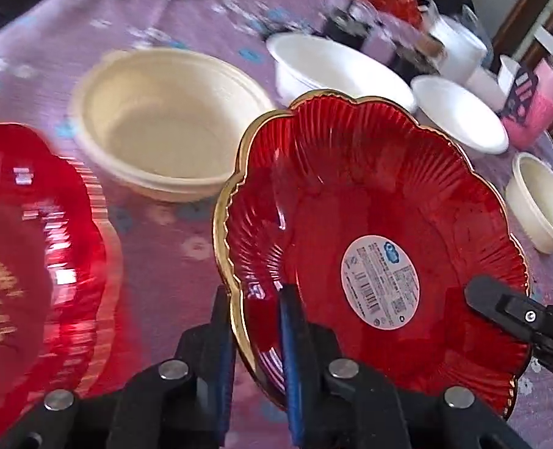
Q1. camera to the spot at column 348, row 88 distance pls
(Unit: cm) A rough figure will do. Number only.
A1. 38

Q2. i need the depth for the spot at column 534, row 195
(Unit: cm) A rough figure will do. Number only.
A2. 43

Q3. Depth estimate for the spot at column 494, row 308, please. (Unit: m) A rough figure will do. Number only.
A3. 0.16

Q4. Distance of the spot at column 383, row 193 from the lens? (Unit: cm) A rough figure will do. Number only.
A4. 19

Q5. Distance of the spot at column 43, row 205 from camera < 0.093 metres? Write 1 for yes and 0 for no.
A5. 0

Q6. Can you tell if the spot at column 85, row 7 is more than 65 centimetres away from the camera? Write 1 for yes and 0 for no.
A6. 0

